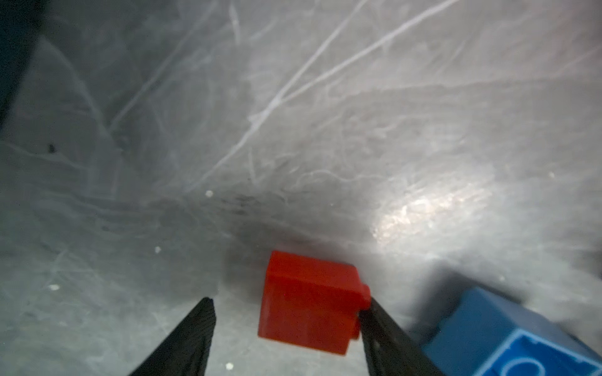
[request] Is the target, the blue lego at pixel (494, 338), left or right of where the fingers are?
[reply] right
